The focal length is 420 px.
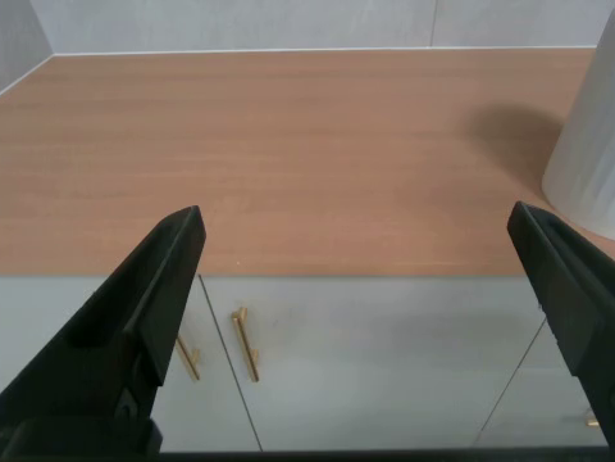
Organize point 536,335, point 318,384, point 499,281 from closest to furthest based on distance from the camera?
point 499,281, point 536,335, point 318,384

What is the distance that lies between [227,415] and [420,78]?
0.658 metres

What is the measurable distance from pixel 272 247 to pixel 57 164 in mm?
330

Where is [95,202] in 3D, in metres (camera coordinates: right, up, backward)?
(-0.241, 0.033, -0.488)

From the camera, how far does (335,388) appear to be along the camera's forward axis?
612mm

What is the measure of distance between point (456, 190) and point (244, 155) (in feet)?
0.873

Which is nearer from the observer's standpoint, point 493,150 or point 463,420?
point 493,150

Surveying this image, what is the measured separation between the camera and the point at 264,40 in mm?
809

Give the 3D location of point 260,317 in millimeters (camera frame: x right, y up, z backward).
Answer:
(-51, -96, -467)

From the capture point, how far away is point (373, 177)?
1.635 ft

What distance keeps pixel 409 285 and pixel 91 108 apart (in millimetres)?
556

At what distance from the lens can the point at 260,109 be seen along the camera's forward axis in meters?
0.637

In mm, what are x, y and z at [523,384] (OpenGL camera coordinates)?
(321, -228, -600)

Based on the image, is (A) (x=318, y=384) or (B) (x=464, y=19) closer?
(A) (x=318, y=384)

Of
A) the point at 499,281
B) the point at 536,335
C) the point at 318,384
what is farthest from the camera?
the point at 318,384

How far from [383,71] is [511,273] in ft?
1.548

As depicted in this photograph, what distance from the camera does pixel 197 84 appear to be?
0.712m

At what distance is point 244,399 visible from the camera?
653 mm

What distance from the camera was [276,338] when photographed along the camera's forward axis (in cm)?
50.2

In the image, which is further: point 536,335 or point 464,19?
point 464,19

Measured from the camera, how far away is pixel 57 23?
806mm

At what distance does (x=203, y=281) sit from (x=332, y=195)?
0.555ft

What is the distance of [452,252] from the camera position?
0.403m
